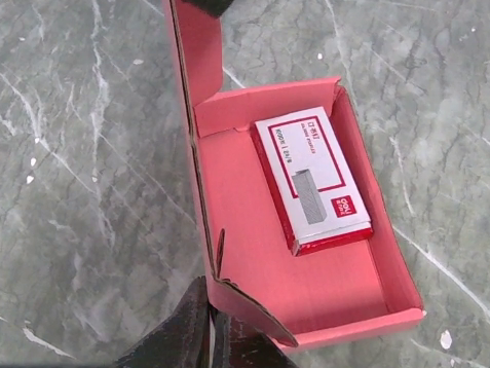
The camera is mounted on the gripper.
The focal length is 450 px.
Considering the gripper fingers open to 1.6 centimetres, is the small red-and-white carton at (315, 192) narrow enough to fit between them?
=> No.
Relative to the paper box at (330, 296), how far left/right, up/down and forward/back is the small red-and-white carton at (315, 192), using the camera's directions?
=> Left 0.7 centimetres; up 4.9 centimetres; forward 0.2 centimetres.
